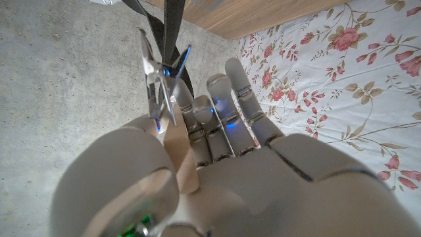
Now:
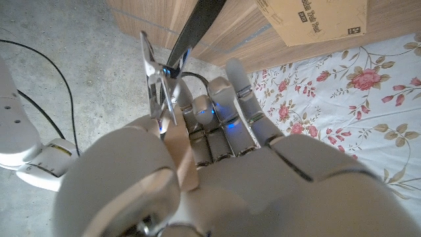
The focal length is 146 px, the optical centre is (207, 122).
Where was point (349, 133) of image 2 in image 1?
[323, 95]
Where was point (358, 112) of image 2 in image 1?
[334, 73]
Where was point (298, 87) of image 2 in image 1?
[283, 52]
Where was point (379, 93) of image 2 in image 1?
[355, 53]
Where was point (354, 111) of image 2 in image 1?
[330, 73]
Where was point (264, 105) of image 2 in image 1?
[249, 73]
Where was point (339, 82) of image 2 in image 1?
[321, 44]
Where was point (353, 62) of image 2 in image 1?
[336, 21]
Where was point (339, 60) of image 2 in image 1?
[323, 20]
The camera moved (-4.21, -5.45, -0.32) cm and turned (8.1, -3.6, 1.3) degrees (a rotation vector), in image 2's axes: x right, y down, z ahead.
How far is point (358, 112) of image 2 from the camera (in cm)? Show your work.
In image 1: (334, 73)
Lens distortion: small, but non-square pixels can throw off triangulation
Depth by eye ≈ 42.9 cm
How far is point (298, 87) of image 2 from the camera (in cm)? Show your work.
In image 1: (283, 52)
Lens distortion: small, but non-square pixels can throw off triangulation
Depth by eye ≈ 62.5 cm
